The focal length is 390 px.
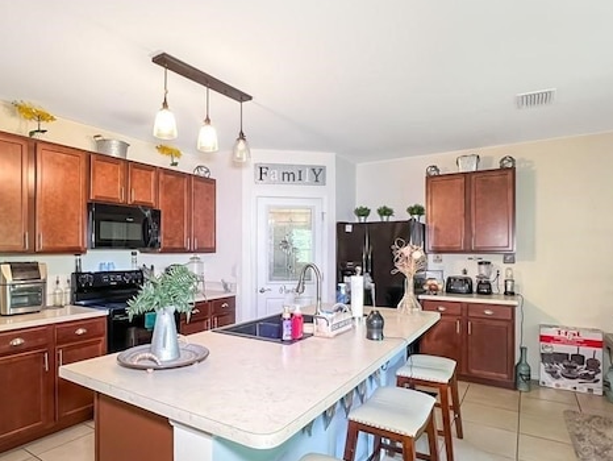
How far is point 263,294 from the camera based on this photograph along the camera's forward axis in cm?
469

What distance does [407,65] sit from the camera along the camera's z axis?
2684 mm

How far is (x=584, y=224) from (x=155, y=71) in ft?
14.5

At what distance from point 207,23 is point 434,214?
11.4 ft

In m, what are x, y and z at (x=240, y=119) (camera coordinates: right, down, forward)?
(-0.63, -1.02, 3.64)

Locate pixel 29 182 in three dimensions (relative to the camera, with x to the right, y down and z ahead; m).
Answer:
(-2.19, -0.38, 2.94)

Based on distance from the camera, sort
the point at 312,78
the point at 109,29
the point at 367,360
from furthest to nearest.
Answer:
the point at 312,78
the point at 109,29
the point at 367,360

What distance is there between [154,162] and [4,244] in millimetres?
1921

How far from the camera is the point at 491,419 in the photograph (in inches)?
134

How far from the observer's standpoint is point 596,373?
13.3 feet

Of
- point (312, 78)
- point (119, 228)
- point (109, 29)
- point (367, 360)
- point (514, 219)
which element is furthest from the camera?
point (514, 219)

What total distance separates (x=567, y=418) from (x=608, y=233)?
6.42 ft

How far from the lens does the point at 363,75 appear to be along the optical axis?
2828 mm

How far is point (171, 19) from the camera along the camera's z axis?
2040 mm

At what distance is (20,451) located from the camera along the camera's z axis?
8.42 feet

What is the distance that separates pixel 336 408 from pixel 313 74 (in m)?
2.18

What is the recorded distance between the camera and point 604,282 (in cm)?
427

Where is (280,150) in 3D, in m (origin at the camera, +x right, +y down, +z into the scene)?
(-0.33, -0.95, 4.79)

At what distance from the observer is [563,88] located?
124 inches

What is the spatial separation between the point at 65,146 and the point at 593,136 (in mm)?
5143

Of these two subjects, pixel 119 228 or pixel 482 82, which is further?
pixel 119 228

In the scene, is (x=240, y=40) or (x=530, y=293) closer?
(x=240, y=40)
